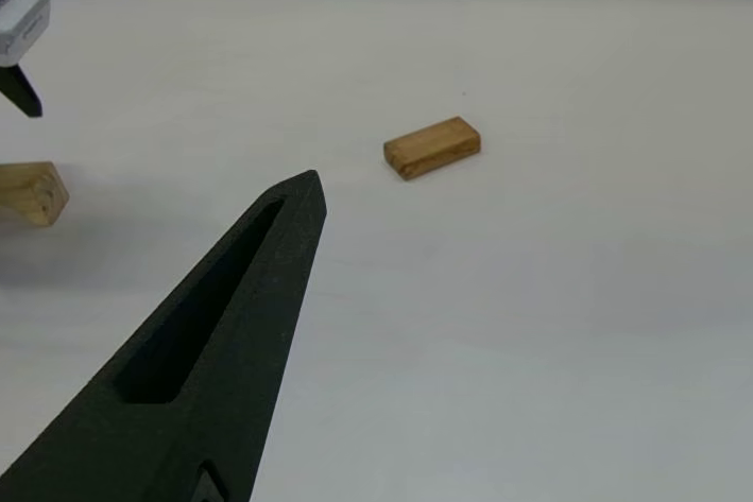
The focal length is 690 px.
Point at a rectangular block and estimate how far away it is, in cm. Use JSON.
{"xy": [433, 146], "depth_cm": 48.9}
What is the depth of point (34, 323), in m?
0.394
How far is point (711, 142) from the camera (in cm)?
52.2
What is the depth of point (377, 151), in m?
0.510
